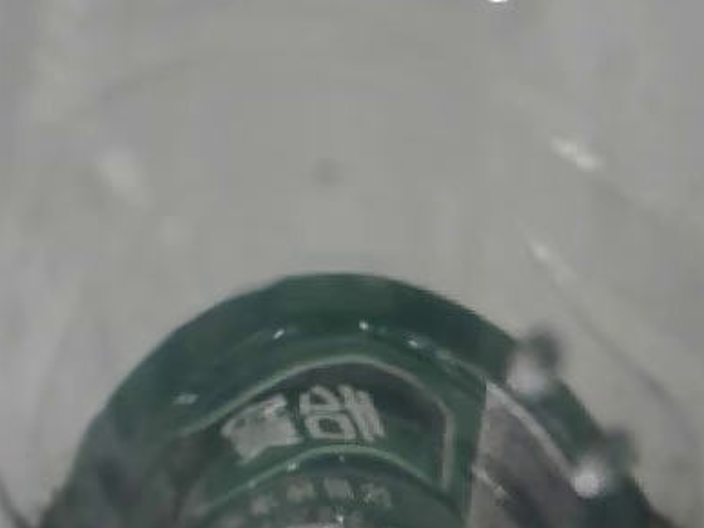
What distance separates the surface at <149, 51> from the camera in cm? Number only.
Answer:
38.6
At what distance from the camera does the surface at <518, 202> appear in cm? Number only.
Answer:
40.8
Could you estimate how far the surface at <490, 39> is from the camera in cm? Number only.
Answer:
38.6
